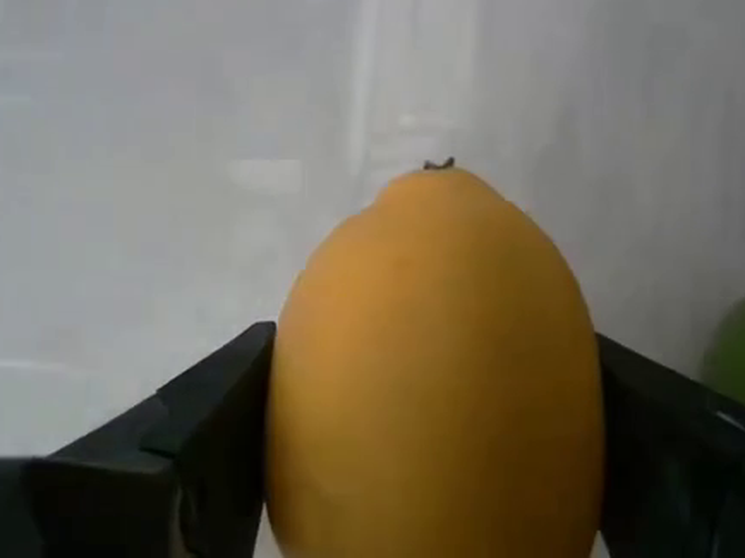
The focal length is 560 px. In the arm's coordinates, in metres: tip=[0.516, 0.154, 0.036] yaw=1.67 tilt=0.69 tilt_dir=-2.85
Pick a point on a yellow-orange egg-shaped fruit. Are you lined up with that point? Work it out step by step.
Yellow-orange egg-shaped fruit: at (433, 368)
Spot straight below the gripper: (417, 351)
Offset right in the image ≈ 0.004 m
Offset up in the image ≈ -0.007 m
Image right, in the arm's axes = (cos(yaw), sin(yaw)) = (cos(1.67), sin(1.67)) = (-0.099, 0.995)
Image up, in the arm's axes = (-sin(yaw), cos(yaw)) = (-0.995, -0.099)
Move = offset right · image right + offset up · image up = 0.004 · (-0.099, 0.995) + (-0.007) · (-0.995, -0.099) = (0.007, 0.005) m
Target = tip + move = (0.516, 0.154) + (0.007, 0.005) = (0.523, 0.159) m
Distance to move = √(0.007² + 0.005²) = 0.009 m
Lined up (within 0.02 m)? 0.009 < 0.02, so yes
